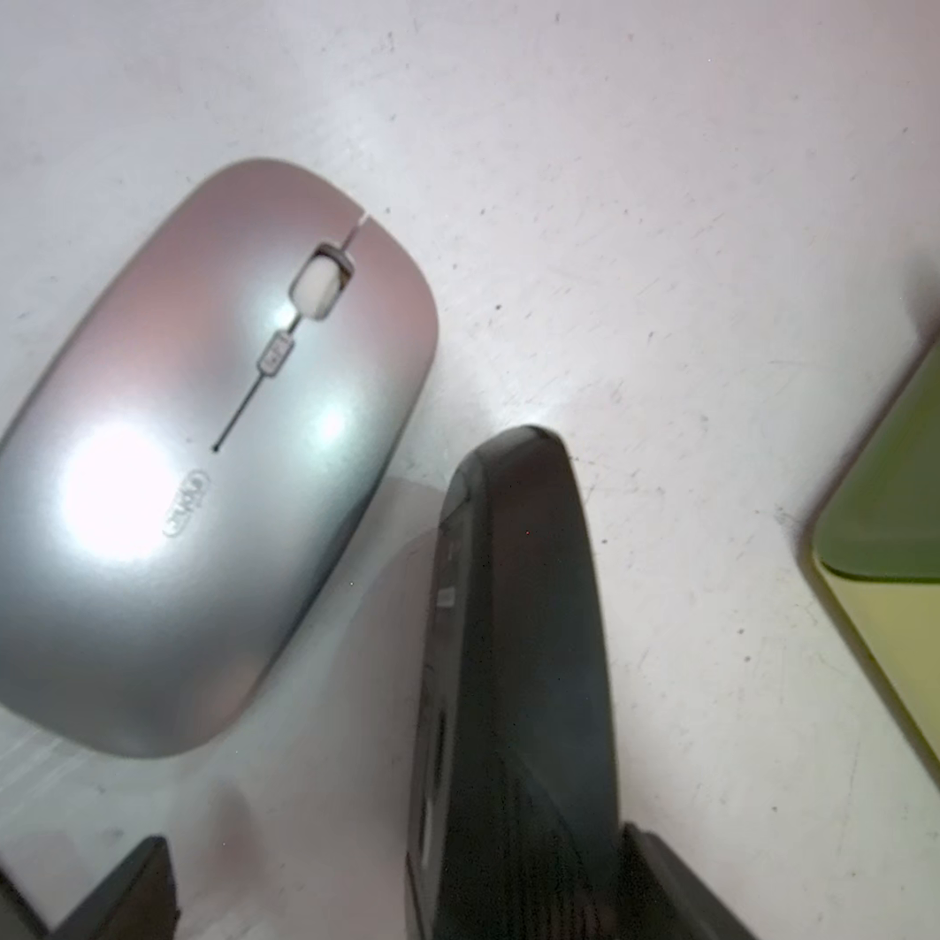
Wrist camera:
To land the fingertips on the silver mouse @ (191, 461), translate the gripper 0.036m to the left, 0.054m up and 0.028m forward.
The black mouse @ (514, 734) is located 0.033m from the end effector's fingertips.
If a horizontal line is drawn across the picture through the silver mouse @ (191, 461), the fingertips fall below it.
